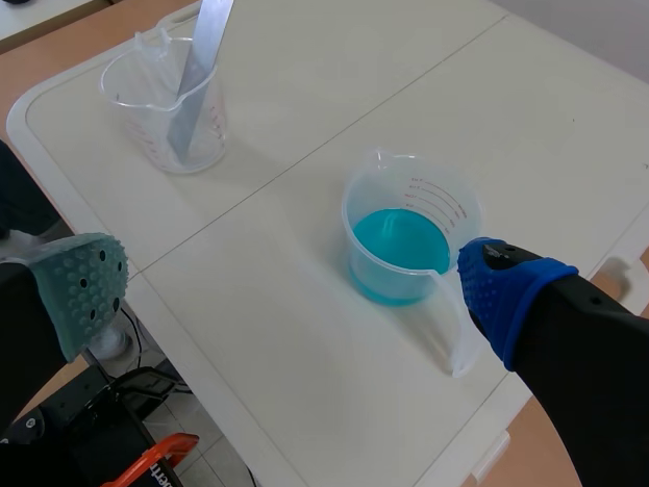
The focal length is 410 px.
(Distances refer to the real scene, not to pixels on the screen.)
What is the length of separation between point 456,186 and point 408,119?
15.8cm

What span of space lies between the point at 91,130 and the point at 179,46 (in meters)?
0.137

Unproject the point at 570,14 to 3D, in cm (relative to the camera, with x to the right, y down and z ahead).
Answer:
(35.6, -33.3, 57.6)

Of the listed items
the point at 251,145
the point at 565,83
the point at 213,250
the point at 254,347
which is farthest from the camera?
the point at 565,83

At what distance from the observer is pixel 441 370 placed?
29.9 cm

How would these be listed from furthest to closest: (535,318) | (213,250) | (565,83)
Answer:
(565,83), (213,250), (535,318)

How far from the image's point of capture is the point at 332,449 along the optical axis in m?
0.275

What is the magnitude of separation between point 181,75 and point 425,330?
30.8 centimetres

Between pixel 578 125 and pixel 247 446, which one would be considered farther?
pixel 578 125

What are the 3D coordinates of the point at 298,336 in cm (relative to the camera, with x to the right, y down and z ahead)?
(-2.0, 7.1, 31.1)

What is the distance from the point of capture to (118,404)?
0.455 meters

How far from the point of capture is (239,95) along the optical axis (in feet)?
1.419

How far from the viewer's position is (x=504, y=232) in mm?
355

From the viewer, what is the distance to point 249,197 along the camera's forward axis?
1.215ft

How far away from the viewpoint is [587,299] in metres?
0.078

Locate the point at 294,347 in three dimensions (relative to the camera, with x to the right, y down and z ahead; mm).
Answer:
(-23, 78, 307)

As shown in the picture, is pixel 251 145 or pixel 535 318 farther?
pixel 251 145

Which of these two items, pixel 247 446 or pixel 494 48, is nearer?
pixel 247 446

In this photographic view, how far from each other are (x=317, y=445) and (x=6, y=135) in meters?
0.417

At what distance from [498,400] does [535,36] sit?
0.425 meters

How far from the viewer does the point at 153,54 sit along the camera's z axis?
351 millimetres

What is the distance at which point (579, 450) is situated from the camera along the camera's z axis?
0.247ft

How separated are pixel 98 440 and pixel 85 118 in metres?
0.340
